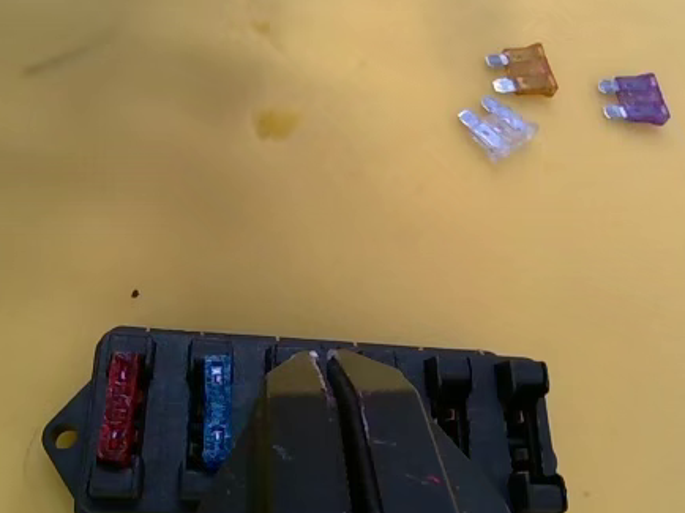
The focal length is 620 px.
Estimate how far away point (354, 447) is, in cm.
7.0
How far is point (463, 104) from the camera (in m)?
0.185
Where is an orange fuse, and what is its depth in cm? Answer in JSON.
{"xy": [526, 68], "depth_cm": 19.2}
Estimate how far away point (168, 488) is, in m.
0.110
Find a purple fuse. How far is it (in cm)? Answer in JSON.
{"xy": [633, 97], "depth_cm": 19.5}
